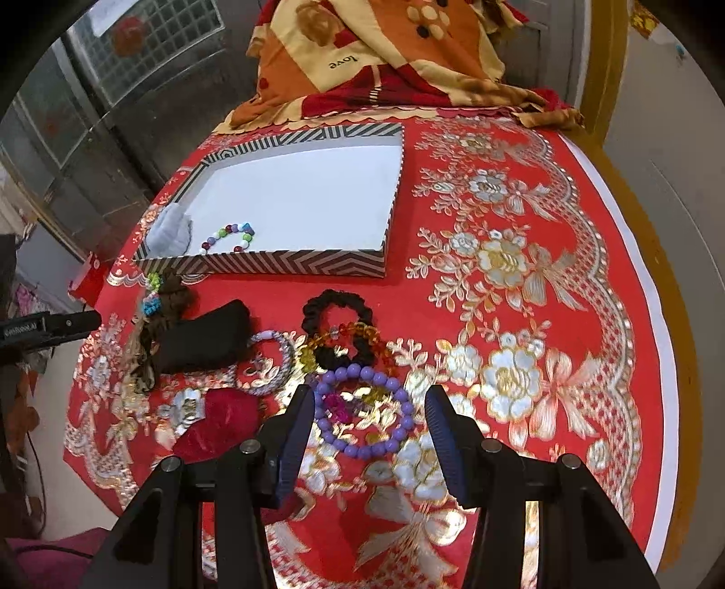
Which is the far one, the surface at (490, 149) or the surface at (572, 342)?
the surface at (490, 149)
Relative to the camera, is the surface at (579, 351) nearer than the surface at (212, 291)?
yes
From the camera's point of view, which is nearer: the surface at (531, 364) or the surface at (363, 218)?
the surface at (531, 364)
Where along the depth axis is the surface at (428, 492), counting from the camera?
157 mm
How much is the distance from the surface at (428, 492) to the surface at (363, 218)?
246 mm
